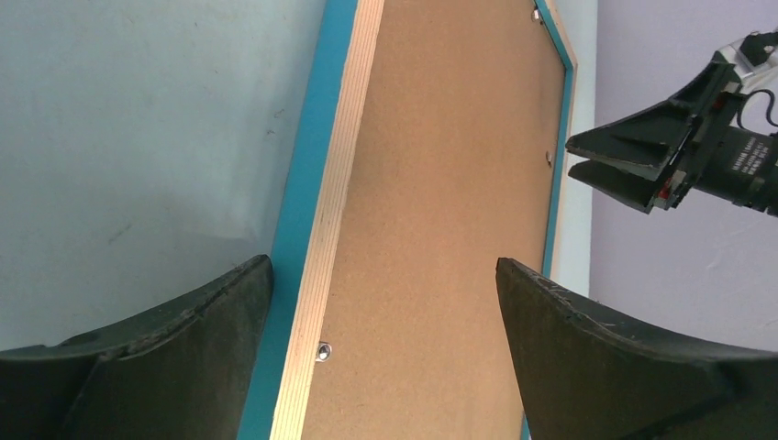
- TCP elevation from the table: 0.039 m
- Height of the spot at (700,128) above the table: 0.133 m
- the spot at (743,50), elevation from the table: 0.156 m
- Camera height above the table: 0.129 m
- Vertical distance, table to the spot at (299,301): 0.025 m
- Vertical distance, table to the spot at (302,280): 0.024 m
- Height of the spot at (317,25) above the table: 0.000 m
